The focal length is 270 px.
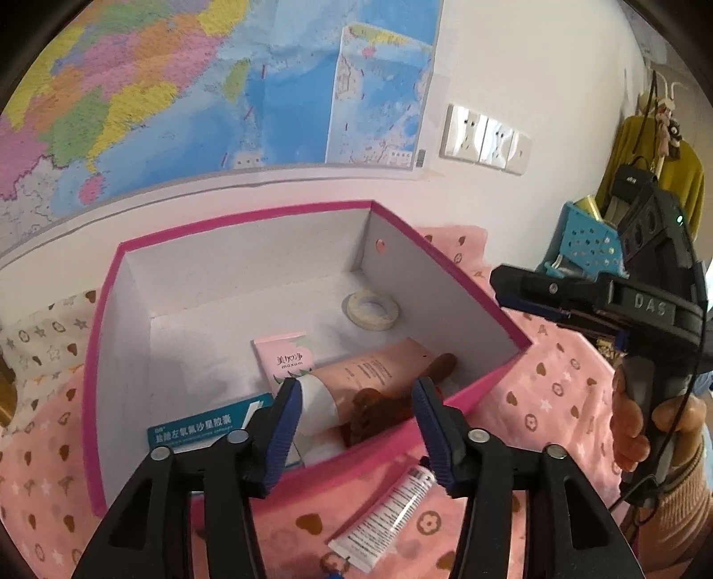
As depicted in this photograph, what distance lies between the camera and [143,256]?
7.95 inches

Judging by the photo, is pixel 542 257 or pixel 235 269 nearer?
pixel 235 269

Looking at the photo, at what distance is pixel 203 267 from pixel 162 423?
158mm

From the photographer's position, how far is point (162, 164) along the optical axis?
18.9 centimetres

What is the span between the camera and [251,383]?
225 mm

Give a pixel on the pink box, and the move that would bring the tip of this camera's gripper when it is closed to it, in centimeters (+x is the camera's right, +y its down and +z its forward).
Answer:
(445, 285), offset (8.0, -5.9, 10.8)

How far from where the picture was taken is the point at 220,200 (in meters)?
0.250

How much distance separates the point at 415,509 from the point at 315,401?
11.4 cm

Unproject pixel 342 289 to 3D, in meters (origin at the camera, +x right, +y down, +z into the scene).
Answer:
(-0.018, -0.028, 0.333)

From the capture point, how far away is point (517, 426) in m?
0.224

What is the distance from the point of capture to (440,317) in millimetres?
253

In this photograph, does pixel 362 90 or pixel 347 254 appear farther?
pixel 347 254

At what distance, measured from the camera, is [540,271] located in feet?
2.380

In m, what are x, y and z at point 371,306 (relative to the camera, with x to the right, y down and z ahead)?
(0.016, -0.006, 0.316)

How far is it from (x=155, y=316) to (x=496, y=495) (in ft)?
1.090

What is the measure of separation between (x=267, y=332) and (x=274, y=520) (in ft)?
0.589

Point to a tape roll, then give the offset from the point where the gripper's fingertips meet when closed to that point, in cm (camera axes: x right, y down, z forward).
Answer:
(372, 309), offset (1.7, -3.8, 18.2)

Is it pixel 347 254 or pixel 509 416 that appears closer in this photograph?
pixel 509 416

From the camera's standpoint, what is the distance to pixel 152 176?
19.0 centimetres

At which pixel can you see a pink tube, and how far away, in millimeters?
(379, 369), 213 millimeters
